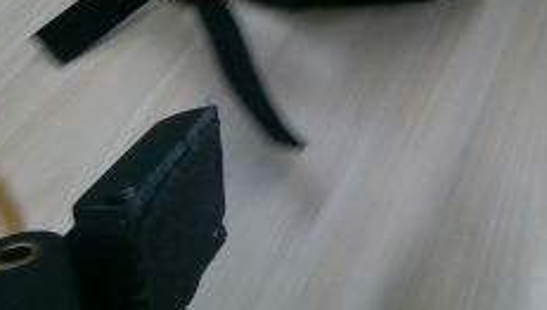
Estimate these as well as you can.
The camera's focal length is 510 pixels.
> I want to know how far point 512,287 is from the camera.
Point 512,287 lies at roughly 157 mm from the camera.
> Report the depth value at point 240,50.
The camera's distance to point 240,50 comes out to 200 mm.
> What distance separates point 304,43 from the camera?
The depth of point 304,43 is 212 mm.
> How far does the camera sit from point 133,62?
Seen from the camera, point 133,62 lies at a depth of 224 mm.
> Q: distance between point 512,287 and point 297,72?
The actual distance between point 512,287 and point 297,72 is close to 112 mm.
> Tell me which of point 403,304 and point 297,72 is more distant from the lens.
Depth comparison of point 403,304 and point 297,72: the farther is point 297,72.
